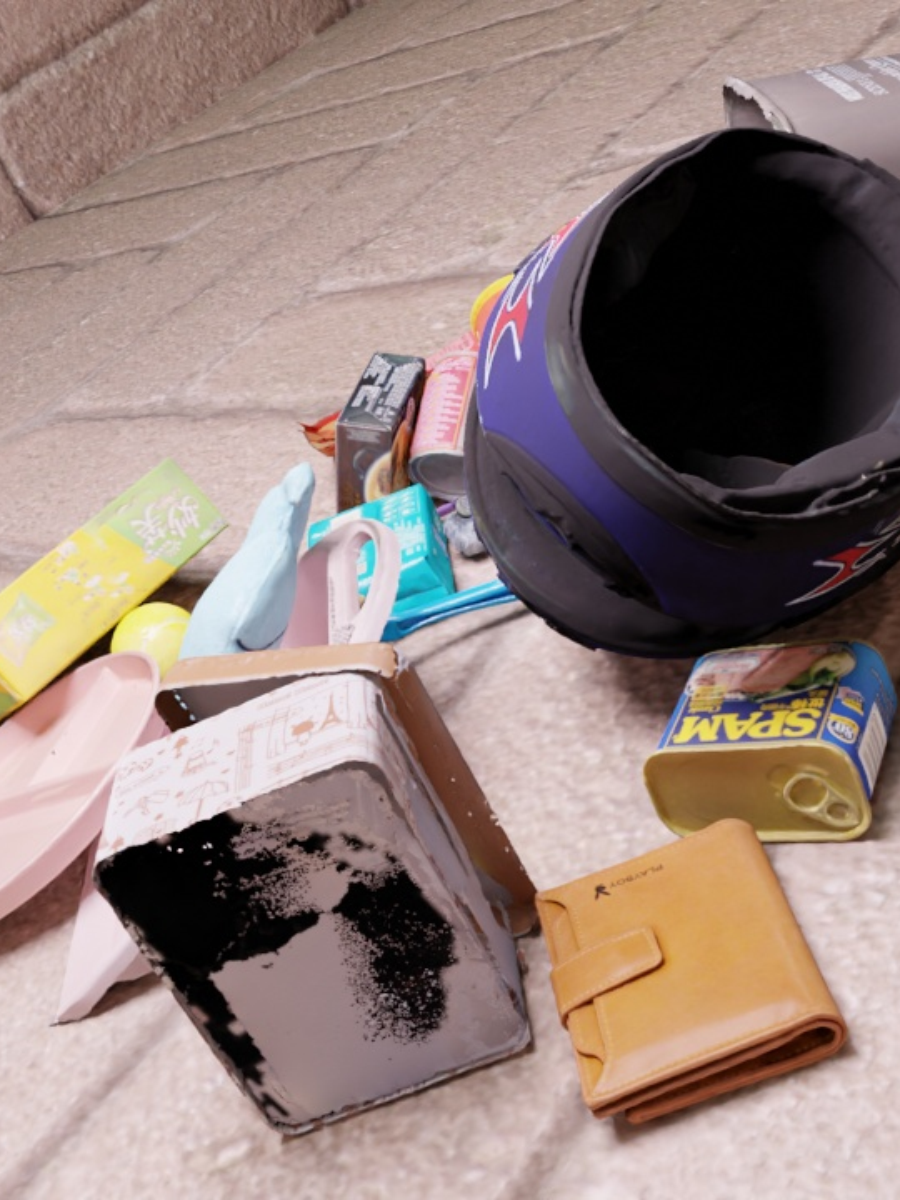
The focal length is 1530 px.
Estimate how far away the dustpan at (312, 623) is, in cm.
85.8
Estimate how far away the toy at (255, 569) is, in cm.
83.1
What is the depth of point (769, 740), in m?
0.688
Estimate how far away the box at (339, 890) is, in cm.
68.5
